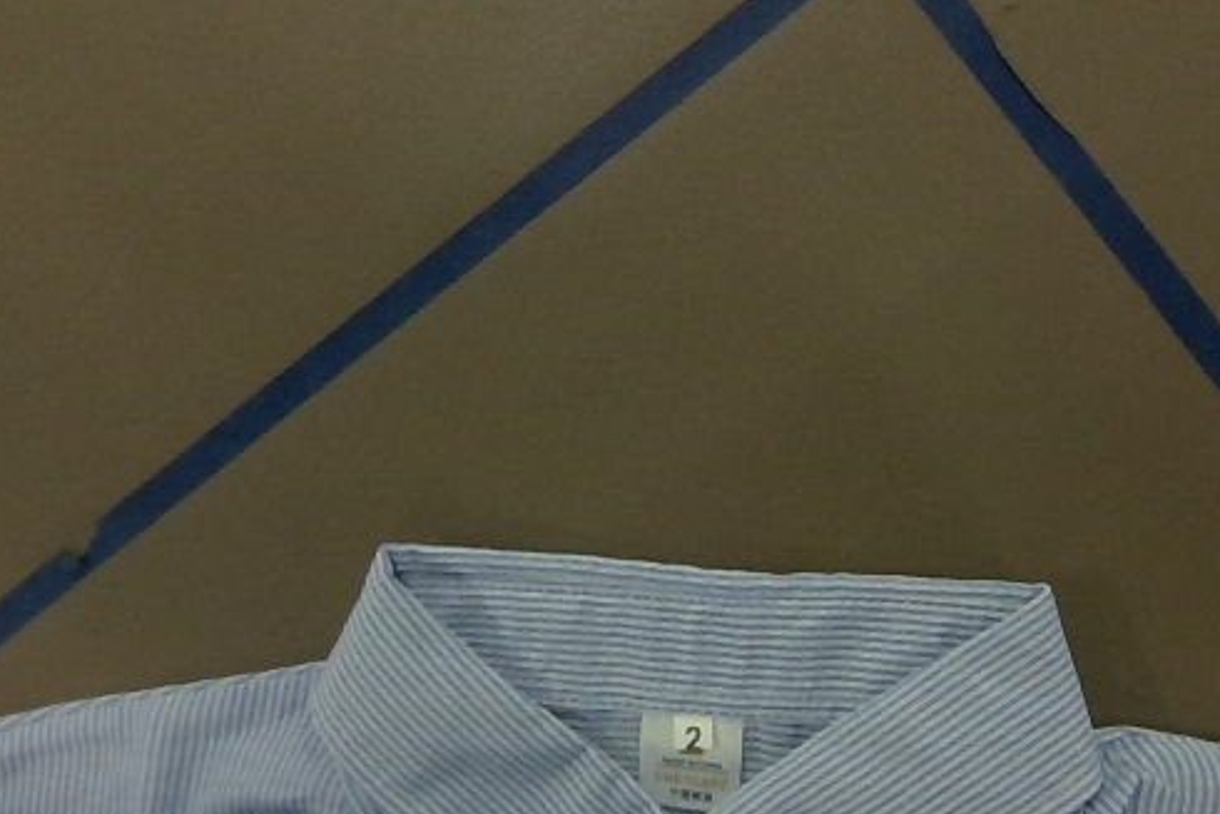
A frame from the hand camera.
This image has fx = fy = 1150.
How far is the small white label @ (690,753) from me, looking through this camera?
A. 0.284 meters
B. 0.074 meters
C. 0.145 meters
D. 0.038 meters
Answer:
A
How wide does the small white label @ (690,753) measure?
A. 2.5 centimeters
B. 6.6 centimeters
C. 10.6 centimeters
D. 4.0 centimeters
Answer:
A
